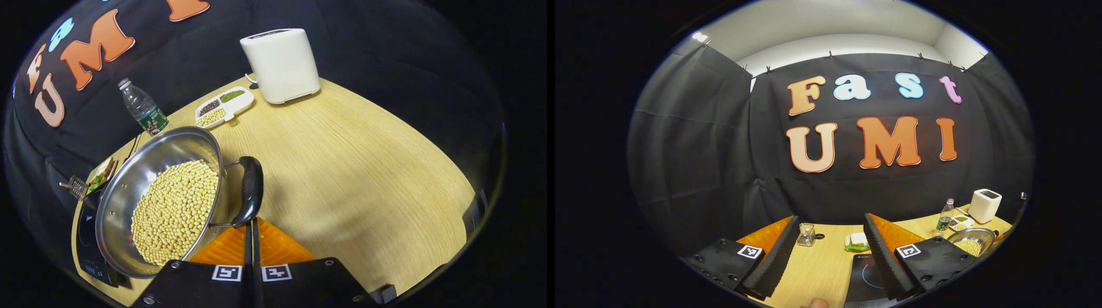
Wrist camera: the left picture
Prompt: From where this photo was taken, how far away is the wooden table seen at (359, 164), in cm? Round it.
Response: 19

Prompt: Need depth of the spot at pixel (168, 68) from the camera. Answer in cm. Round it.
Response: 46

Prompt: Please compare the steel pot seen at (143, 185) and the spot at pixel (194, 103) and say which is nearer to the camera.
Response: steel pot seen at (143, 185)

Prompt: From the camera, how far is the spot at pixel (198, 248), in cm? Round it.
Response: 10

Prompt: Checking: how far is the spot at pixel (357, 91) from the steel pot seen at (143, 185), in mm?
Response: 892

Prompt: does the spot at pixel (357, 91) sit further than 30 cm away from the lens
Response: Yep

